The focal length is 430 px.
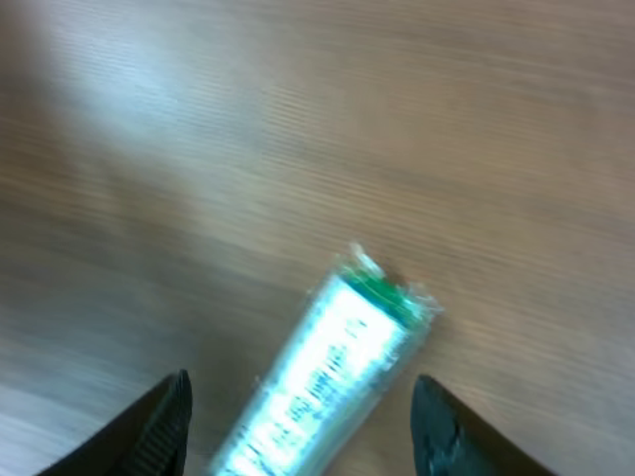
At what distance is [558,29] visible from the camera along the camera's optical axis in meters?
0.173

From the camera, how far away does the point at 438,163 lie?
0.573ft

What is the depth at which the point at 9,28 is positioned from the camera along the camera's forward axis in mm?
201

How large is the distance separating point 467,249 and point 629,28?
0.106 meters

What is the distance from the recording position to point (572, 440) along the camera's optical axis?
16.3 centimetres

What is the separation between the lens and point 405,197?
175 millimetres

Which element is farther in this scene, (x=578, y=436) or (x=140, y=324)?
(x=140, y=324)

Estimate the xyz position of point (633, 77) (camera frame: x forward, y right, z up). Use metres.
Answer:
(0.169, 0.122, 0.062)

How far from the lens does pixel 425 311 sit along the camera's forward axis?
6.74 inches

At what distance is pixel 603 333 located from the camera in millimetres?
164

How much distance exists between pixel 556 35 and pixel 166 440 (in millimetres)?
195

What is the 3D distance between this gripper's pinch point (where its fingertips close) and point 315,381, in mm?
50

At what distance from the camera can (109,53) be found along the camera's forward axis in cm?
19.4

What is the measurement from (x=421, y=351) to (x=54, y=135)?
7.47 inches

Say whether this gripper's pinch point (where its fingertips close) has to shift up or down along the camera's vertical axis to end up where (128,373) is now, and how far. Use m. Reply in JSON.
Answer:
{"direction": "down", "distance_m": 0.025}

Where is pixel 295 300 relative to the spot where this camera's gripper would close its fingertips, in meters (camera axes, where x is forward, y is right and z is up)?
(0.083, -0.005, 0.009)

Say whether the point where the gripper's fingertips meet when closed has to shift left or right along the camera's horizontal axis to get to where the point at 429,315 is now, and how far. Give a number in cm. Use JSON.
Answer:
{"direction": "right", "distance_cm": 4.8}

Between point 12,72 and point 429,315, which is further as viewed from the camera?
point 12,72

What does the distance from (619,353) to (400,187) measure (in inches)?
4.02

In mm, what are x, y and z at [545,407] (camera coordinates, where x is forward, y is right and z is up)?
(164, 86, -64)

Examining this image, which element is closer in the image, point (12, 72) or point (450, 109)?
point (450, 109)

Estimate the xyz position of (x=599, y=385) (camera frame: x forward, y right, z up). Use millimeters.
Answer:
(163, 105, -55)

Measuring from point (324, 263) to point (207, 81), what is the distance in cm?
9.6

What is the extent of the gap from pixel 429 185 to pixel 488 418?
93 millimetres

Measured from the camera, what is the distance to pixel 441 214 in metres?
0.173
